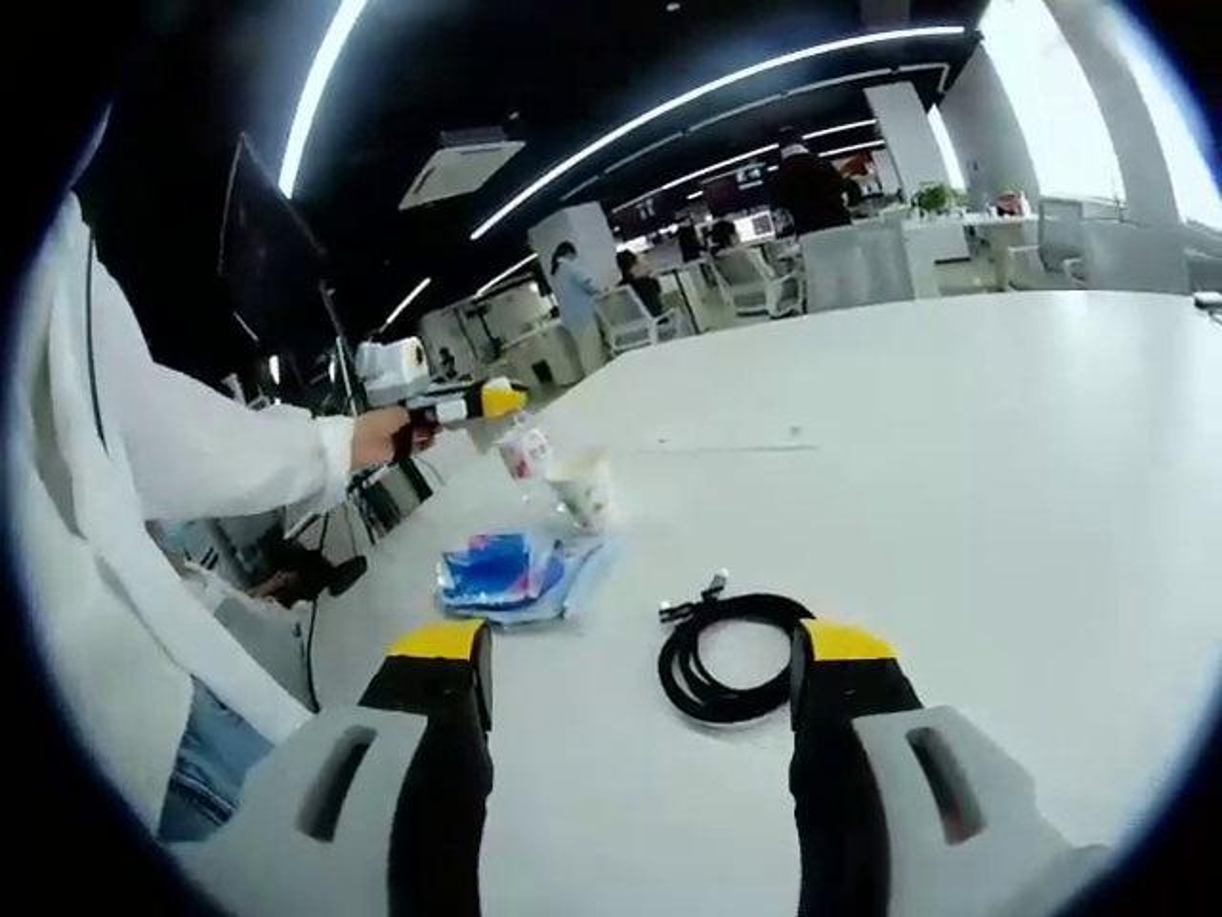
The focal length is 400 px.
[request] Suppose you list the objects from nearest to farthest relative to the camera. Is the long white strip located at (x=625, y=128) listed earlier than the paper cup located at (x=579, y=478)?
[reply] No.
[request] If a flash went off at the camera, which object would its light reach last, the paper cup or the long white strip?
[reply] The long white strip.
